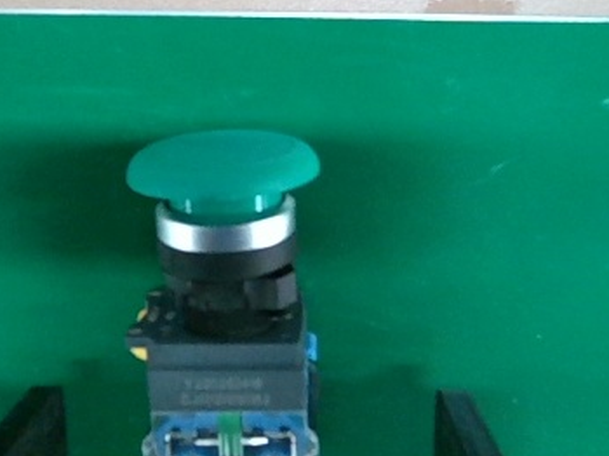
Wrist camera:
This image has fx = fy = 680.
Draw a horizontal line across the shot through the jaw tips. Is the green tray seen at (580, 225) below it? No.
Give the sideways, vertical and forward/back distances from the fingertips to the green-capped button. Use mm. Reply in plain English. 3 millimeters left, 61 millimeters up and 21 millimeters back, relative to the hand.
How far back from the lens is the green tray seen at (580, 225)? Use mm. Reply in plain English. 154 millimeters from the camera.
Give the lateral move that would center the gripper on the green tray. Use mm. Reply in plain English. Looks like 75 millimeters right.
